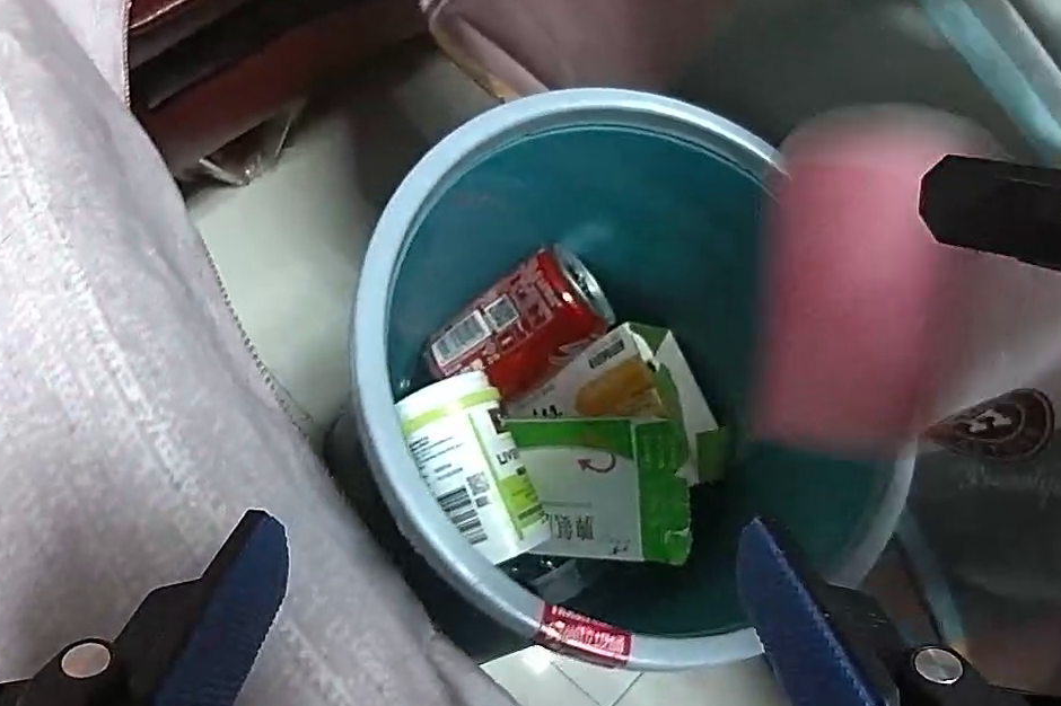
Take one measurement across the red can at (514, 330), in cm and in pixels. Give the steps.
Actual span ≈ 5.7 cm
Edges: (484, 292), (552, 376)
Span in pixels = √((552 − 484)² + (376 − 292)²) = 108 px
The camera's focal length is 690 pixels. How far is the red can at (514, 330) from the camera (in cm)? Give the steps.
Distance = focal length × actual span ÷ span in pixels = 690 × 5.7 ÷ 108 = 36.4 cm
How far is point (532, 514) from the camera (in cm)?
31.7
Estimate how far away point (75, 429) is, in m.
0.131
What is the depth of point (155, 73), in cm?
44.2
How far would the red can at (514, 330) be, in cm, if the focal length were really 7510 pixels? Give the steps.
Distance = focal length × actual span ÷ span in pixels = 7510 × 5.7 ÷ 108 = 396.4 cm
